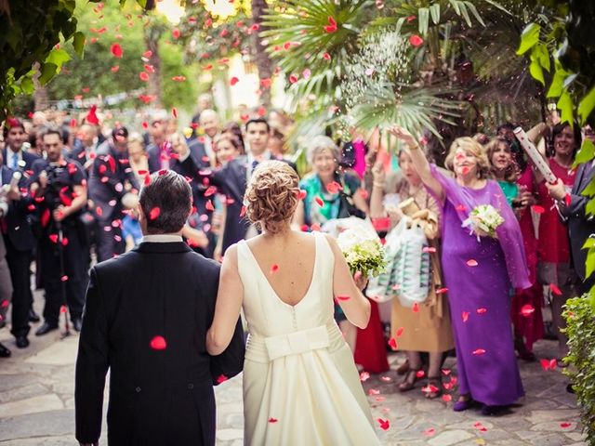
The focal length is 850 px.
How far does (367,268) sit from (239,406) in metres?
2.42

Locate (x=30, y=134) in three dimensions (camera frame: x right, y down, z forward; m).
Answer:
(-3.79, -1.26, 12.08)

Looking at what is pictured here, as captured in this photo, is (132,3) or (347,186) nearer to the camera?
(347,186)

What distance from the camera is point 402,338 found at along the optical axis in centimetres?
718

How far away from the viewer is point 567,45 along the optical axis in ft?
10.2

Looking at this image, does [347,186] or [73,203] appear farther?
[73,203]

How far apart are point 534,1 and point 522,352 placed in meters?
5.02

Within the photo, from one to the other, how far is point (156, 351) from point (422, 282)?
140 inches

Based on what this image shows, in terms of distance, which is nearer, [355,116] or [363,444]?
[363,444]

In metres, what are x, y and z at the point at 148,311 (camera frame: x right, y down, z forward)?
(-0.66, 0.40, 3.79)

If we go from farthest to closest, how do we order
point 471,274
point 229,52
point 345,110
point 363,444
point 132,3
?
point 132,3 > point 229,52 > point 345,110 > point 471,274 > point 363,444

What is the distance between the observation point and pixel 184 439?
3809mm

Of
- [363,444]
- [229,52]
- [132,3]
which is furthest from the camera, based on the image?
[132,3]

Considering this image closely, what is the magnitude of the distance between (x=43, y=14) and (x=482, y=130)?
4.67m

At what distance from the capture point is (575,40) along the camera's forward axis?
3.04 metres

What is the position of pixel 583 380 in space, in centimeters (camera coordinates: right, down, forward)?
(156, 86, 466)

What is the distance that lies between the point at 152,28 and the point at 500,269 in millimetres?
13040

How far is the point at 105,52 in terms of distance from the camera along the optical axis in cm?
2945

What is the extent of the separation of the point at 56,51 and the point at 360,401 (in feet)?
7.59

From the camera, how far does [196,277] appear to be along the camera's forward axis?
387cm

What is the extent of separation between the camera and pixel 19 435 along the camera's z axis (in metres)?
6.28

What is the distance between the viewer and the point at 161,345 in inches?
149

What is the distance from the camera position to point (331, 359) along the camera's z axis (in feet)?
13.8
